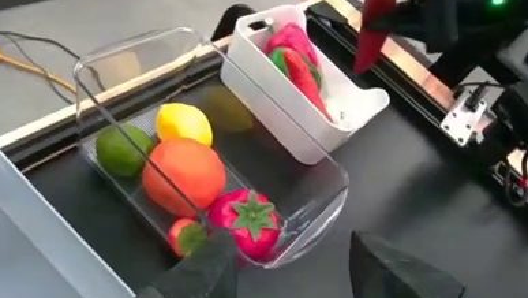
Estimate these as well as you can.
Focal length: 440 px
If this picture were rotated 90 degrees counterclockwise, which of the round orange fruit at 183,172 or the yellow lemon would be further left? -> The yellow lemon.
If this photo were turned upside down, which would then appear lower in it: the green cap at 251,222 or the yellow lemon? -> The yellow lemon.
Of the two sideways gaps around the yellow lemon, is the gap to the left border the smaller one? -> Yes.
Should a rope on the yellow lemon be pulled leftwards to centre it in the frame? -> No.
